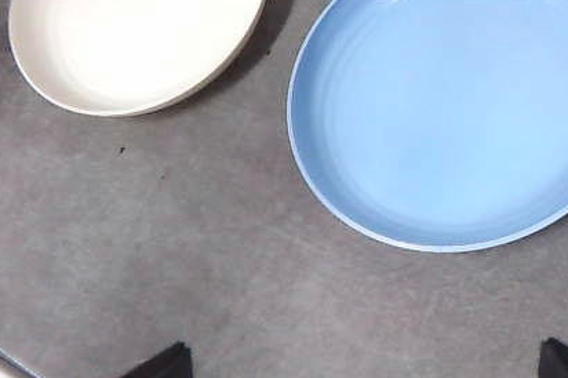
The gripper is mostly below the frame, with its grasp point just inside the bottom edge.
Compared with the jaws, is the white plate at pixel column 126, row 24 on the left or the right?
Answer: Left.
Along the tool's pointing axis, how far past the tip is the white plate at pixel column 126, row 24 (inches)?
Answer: 14.6 in.
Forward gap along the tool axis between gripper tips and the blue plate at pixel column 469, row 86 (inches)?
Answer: 10.5 in.
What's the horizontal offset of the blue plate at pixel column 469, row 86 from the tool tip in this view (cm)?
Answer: Right: 6.1 cm.
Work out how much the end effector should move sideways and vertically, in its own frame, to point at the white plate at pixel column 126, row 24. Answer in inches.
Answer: Left: 6.9 in, up: 1.4 in.
